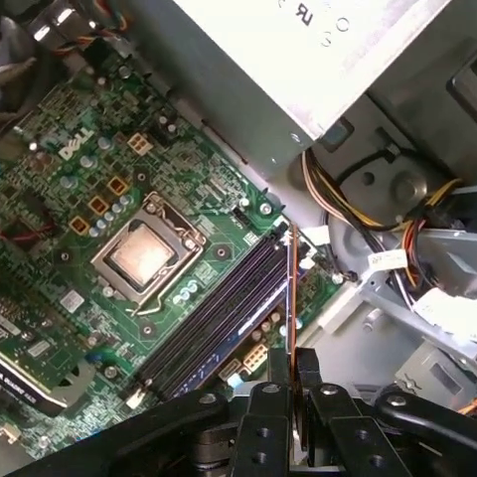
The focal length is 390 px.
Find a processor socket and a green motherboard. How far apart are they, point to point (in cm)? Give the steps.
Processor socket: at (156, 245), depth ≈ 26.6 cm
Green motherboard: at (114, 218), depth ≈ 26.5 cm
Offset across the image ≈ 3.4 cm
Depth offset = 26.6 − 26.5 = 0.1 cm
Total distance = √(offset across the image² + depth offset²) = √(3.4² + 0.1²) = 3.4 cm
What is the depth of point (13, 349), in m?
0.204
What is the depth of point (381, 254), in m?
0.261
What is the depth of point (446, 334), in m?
0.176
